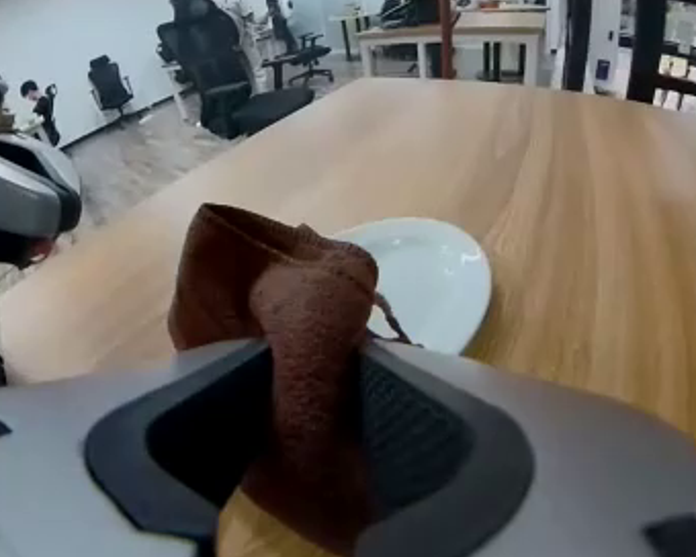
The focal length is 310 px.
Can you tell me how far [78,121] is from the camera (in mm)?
3317

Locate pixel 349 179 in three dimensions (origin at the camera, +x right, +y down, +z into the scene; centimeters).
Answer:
(0.3, -10.8, 32.6)

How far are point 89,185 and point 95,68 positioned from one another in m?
2.550

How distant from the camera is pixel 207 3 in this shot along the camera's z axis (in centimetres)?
113.8

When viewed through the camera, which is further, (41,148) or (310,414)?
(41,148)

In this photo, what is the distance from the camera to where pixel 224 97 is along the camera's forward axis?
4.242 ft

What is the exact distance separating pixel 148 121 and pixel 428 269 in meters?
5.219

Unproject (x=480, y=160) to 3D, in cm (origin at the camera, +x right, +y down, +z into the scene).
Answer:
(15.3, -12.6, 32.1)

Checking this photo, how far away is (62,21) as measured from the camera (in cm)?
234.7

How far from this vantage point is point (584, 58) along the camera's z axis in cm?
46.8

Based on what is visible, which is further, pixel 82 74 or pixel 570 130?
pixel 82 74

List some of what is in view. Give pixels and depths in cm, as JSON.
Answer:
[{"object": "cloth", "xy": [285, 318], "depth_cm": 10.7}, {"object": "plate", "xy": [435, 277], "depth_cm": 21.7}]

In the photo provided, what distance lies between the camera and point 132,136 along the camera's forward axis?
334.7 centimetres

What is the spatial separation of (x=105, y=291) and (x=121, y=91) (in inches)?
212.33

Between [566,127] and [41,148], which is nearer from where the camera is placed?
[41,148]

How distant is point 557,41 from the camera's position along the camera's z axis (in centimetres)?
346.1

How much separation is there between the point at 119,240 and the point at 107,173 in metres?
3.369

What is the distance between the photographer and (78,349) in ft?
0.664
